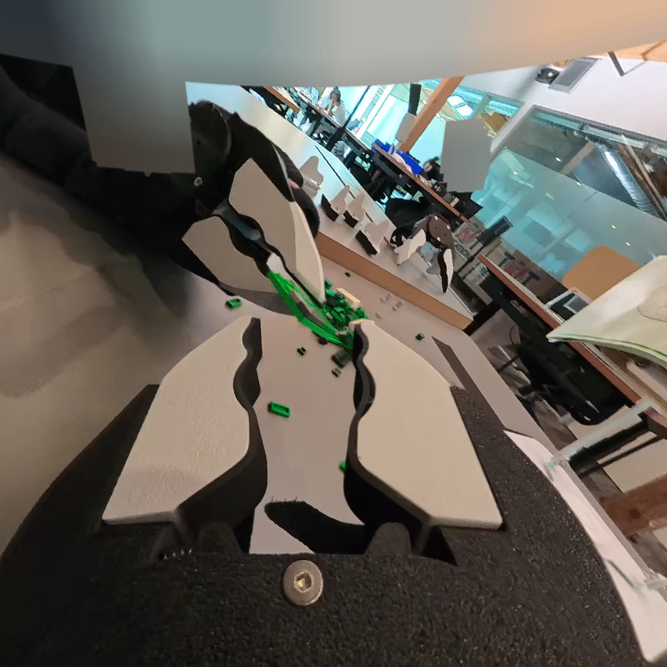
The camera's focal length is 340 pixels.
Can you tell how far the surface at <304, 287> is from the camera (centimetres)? 18.3
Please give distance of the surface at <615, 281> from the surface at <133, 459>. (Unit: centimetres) 212.7
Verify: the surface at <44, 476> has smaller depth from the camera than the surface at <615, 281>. Yep
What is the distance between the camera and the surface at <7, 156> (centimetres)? 25.6
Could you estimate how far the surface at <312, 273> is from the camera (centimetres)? 18.4
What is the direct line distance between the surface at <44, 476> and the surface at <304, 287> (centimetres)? 14.4
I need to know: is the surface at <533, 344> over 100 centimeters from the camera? Yep
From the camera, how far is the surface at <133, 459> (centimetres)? 6.7
